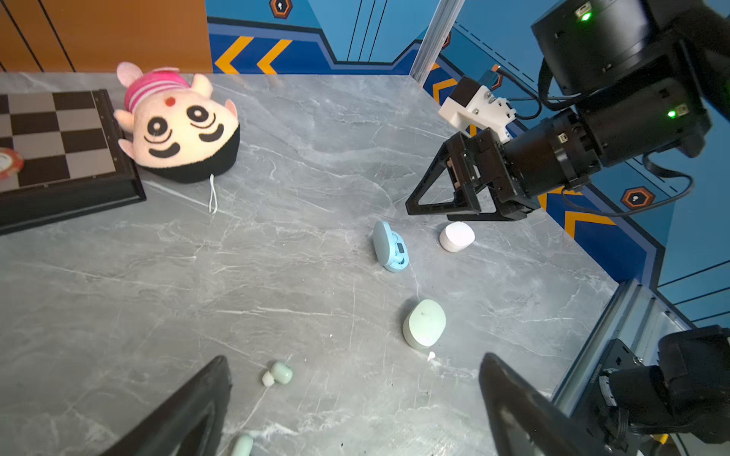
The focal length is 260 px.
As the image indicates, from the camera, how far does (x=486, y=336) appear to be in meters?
0.353

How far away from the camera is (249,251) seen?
31.6 centimetres

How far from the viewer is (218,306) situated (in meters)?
0.272

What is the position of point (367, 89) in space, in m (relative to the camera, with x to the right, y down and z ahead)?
(0.029, -0.316, 0.645)

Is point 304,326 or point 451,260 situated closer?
point 304,326

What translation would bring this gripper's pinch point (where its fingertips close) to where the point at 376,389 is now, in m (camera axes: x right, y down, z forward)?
(0.024, 0.116, 0.181)

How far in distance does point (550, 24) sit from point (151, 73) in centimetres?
44.1

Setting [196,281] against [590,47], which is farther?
[196,281]

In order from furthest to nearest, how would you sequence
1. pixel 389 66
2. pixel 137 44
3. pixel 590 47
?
pixel 389 66 > pixel 137 44 > pixel 590 47

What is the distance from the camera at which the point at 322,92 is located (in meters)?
0.571

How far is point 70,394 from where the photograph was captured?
8.08 inches

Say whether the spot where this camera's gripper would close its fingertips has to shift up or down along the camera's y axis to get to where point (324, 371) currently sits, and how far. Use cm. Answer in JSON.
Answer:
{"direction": "down", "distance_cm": 9.5}

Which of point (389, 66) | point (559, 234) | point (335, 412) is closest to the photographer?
point (335, 412)

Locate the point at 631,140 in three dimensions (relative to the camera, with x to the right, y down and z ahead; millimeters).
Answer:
(201, -57, 185)

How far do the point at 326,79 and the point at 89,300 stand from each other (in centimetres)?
56.2

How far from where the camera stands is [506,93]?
0.647 metres

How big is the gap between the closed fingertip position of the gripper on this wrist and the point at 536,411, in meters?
0.056

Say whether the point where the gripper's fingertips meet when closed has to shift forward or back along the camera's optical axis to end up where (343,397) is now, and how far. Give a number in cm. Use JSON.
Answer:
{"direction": "forward", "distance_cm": 16.7}

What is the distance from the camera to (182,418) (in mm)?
64

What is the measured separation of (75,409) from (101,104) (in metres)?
0.320

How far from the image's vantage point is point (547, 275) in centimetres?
46.2

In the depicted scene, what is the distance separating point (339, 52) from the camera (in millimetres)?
634

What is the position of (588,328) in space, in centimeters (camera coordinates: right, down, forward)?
(38.5, 16.2, 42.1)

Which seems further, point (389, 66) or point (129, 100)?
point (389, 66)

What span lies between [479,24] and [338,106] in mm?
437

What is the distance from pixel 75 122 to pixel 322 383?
396 mm

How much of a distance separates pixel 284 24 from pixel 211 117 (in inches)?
13.62
